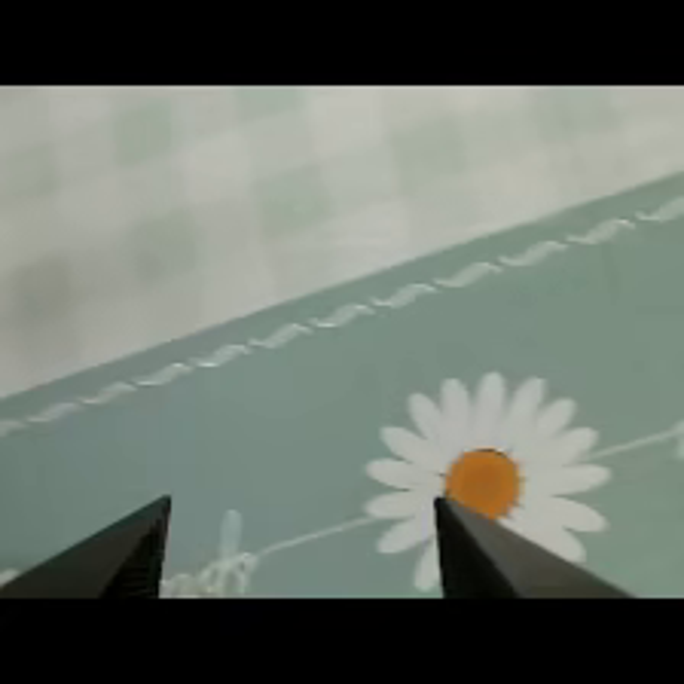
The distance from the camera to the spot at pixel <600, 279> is 38.7 cm.
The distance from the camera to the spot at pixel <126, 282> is 44.2 cm.
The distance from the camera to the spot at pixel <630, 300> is 38.2 cm.
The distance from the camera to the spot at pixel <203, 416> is 41.8 cm.
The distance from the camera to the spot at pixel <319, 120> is 43.5 cm.
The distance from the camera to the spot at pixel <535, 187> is 40.2 cm.
